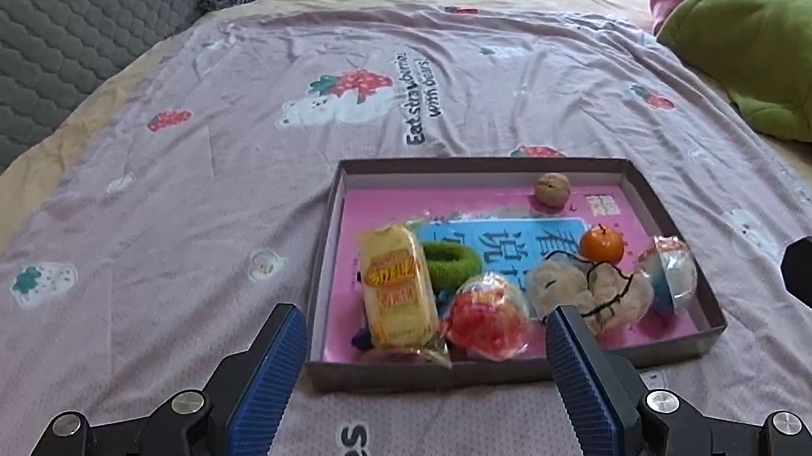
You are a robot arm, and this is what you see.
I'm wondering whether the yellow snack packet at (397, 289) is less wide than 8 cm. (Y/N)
Y
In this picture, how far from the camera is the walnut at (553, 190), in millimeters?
414 mm
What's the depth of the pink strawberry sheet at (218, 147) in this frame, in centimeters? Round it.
49 cm
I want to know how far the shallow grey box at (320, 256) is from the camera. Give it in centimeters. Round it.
34 cm
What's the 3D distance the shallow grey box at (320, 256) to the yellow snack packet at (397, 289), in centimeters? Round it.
10 cm
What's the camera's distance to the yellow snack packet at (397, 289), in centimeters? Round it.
27 cm
